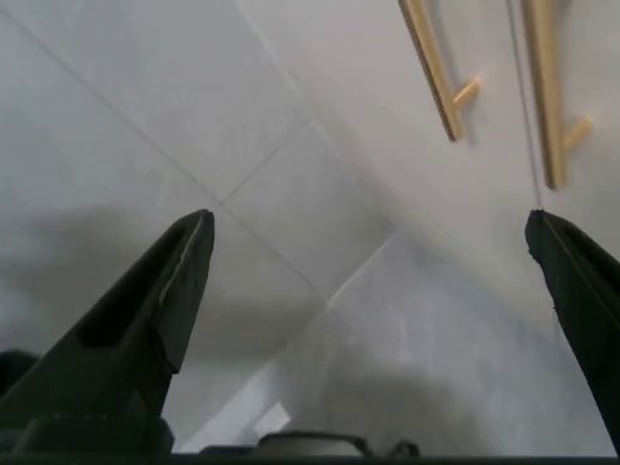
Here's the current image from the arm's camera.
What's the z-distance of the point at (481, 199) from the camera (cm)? 42.2
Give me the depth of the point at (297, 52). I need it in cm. 50.8
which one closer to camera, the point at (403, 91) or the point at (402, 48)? point at (402, 48)
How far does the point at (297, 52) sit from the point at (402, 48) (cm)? 22.3
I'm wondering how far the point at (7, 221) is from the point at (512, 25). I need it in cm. 61.4
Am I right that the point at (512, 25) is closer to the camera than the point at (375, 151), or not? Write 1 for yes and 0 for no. 1
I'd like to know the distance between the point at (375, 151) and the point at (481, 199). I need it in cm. 19.5
